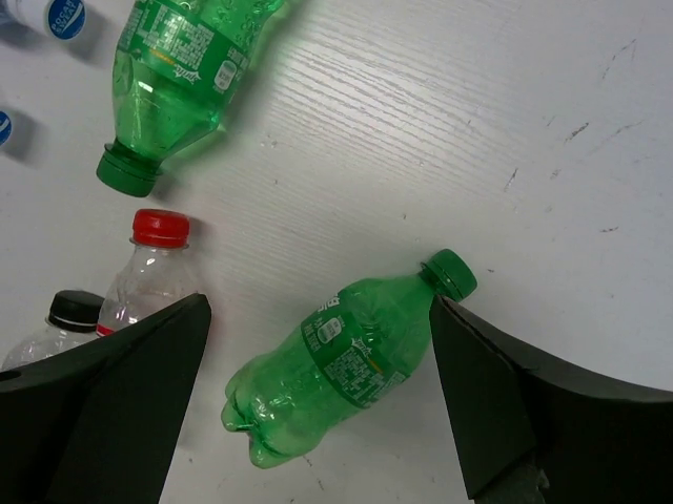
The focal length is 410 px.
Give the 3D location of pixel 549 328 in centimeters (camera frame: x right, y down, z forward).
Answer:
(13.3, 4.4, 25.6)

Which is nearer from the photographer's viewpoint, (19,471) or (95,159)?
(19,471)

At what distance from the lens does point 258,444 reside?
0.228m

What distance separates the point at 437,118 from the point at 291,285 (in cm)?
13.6

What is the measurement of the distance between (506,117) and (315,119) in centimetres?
11.1

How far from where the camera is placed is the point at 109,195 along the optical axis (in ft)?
0.886

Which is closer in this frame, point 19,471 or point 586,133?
point 19,471

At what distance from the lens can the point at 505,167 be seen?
0.242 metres

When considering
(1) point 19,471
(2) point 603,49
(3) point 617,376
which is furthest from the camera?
(3) point 617,376

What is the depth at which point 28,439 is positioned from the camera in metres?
0.063

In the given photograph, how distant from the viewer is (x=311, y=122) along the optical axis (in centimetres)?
24.9

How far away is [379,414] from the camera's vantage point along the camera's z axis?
27.8 centimetres

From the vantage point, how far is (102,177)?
0.225 meters

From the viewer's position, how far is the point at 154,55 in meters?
0.192

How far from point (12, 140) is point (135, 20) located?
0.147 m

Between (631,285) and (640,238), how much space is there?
28mm

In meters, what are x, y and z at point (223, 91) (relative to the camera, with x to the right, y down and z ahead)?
(-0.059, -0.087, 0.213)
